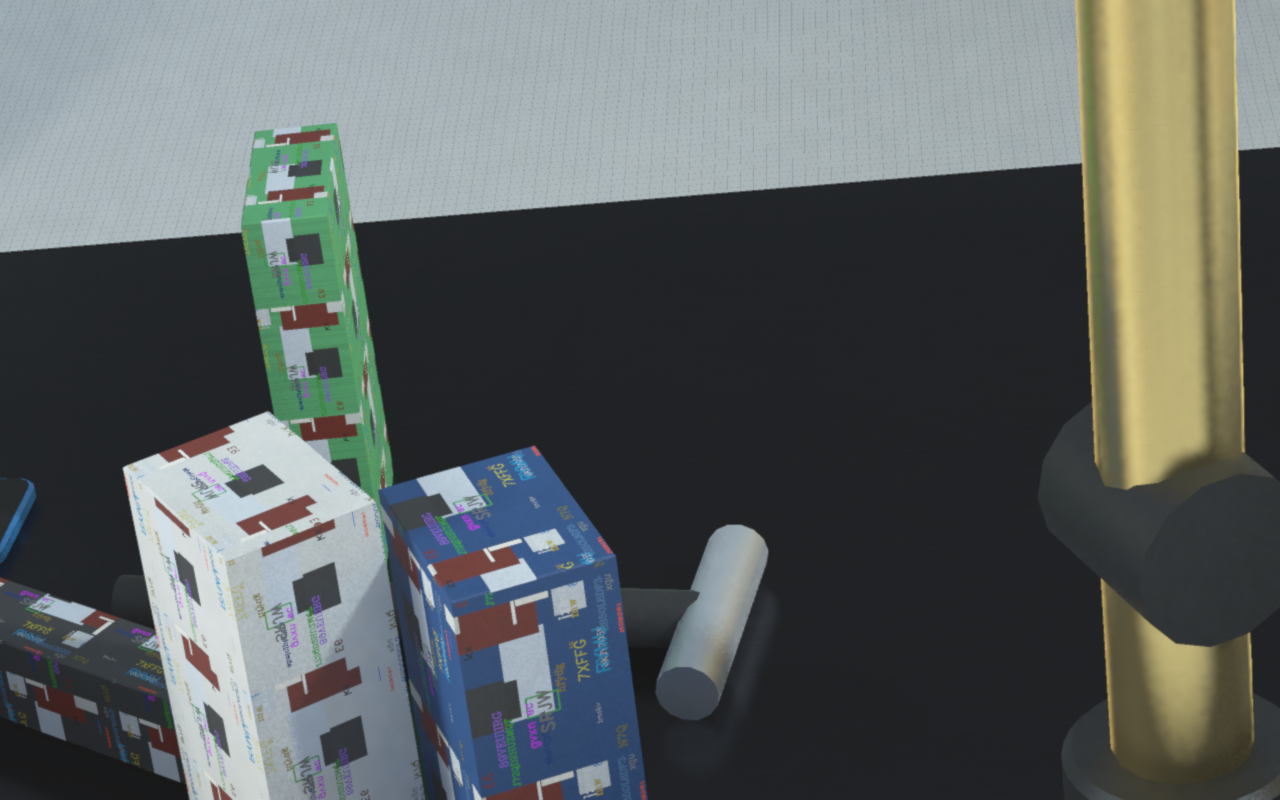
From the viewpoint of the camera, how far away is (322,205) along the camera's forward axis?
5.494ft

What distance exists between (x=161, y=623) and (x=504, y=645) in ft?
0.545

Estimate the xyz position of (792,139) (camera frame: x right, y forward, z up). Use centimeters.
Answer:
(13.7, 352.8, 23.4)

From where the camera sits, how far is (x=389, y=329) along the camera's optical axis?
1.957 metres

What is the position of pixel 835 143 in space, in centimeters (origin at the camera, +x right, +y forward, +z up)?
(17.5, 351.2, 22.9)

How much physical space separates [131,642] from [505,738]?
237 mm

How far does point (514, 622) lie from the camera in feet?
4.780

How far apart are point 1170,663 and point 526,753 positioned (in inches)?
9.61

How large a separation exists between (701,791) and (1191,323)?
31.4 cm

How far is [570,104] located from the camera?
11.949 ft

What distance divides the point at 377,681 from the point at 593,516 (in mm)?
283

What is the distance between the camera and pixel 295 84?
12.291 ft

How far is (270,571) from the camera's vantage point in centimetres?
146.8

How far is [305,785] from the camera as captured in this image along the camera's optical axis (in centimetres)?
151.5

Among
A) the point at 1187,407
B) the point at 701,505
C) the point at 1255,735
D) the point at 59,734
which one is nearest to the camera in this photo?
the point at 1187,407

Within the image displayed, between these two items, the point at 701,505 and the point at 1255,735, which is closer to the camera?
the point at 1255,735

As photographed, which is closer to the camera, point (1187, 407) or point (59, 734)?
point (1187, 407)

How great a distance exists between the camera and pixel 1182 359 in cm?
140.6

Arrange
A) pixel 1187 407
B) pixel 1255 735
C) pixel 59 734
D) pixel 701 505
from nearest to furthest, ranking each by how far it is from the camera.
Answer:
1. pixel 1187 407
2. pixel 1255 735
3. pixel 59 734
4. pixel 701 505

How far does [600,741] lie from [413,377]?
0.450 m

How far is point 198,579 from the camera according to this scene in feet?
4.890

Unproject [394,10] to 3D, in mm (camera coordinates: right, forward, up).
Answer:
(-242, 3873, 383)

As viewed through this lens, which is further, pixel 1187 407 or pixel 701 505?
pixel 701 505
